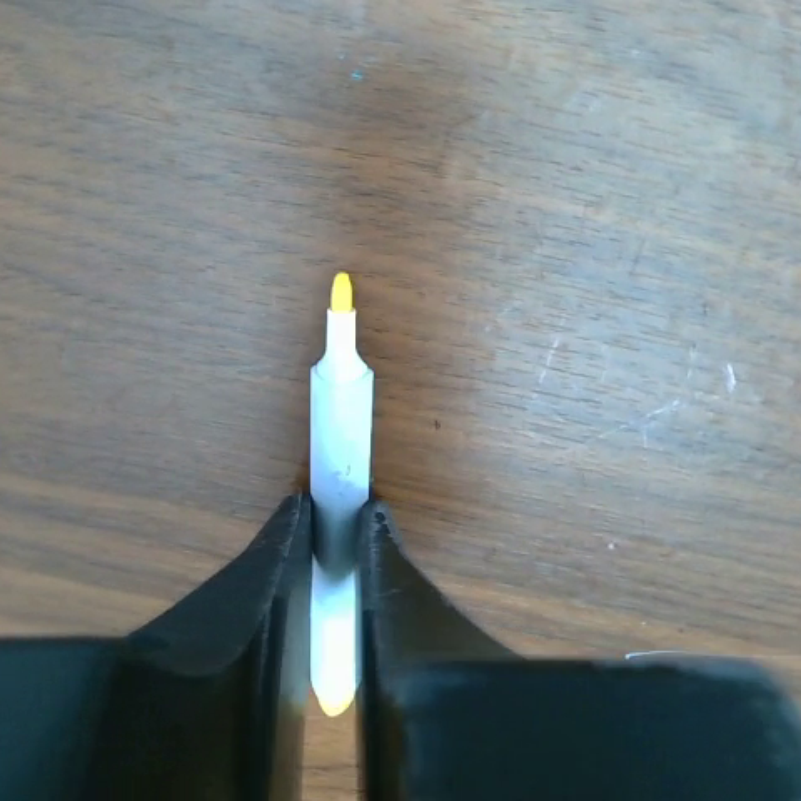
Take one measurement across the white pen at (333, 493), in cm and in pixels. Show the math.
Physical size ≈ 1.3 cm
Edges: (311, 493), (369, 494)
Size in pixels = sqrt((369 - 311)^2 + (494 - 493)^2) = 58 px
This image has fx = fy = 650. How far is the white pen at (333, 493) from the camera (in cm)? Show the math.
Depth = focal length * physical size / size in pixels = 650 * 1.3 / 58 = 14.6 cm
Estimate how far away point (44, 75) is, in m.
0.116
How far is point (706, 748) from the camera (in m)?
0.030
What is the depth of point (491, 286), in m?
0.127
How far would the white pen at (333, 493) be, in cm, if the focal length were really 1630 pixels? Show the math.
Depth = focal length * physical size / size in pixels = 1630 * 1.3 / 58 = 36.5 cm
